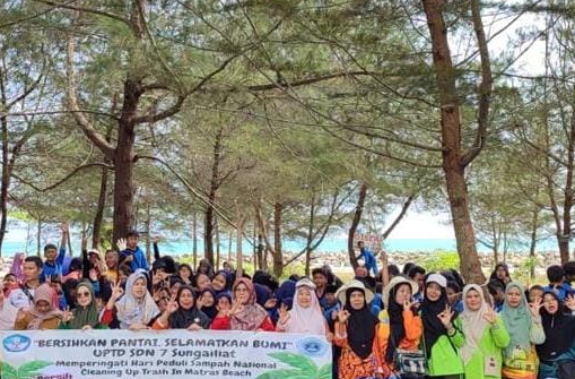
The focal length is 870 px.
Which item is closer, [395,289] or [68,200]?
[395,289]

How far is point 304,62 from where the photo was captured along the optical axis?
9.01 metres

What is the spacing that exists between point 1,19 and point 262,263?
13251 millimetres

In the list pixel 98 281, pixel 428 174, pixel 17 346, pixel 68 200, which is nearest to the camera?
pixel 17 346

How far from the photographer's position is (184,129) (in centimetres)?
1557

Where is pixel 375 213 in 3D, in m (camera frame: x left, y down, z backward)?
(-1.97, 0.52, -19.79)

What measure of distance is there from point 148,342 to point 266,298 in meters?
2.29

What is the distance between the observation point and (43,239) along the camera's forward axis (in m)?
27.3

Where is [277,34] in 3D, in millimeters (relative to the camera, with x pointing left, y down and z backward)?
(104, -1547, -8584)

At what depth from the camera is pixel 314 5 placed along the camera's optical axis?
8.54 m

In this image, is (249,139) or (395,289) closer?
(395,289)

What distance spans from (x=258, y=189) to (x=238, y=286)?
9.58 meters

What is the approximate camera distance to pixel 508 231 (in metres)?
21.0

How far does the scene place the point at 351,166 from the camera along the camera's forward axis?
14.0m

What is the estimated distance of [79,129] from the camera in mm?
13756

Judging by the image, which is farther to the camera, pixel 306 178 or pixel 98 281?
pixel 306 178

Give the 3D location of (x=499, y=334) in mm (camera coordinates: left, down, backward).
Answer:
(-1553, 1056, -6557)

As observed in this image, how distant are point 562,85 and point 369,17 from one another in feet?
8.18

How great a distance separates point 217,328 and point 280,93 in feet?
11.7

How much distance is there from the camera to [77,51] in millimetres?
12733

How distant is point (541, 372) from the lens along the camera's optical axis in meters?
6.77

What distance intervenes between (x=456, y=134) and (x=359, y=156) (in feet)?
20.1

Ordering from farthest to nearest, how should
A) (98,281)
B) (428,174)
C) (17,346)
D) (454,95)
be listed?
1. (428,174)
2. (98,281)
3. (454,95)
4. (17,346)
